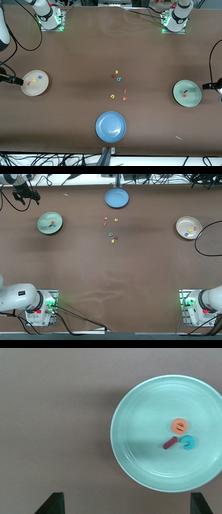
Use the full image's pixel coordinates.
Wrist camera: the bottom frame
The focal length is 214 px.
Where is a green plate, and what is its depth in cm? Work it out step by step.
Location: (145, 425)
Edges: (173, 375), (173, 492)
Span in the image = 492 - 375 = 117 px
Actual span ≈ 19.6 cm
Depth = focal length × actual span / span in the image = 214 × 19.6 / 117 = 35.8 cm
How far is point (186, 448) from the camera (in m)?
0.359
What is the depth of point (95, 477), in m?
0.392
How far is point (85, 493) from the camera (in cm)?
40.1
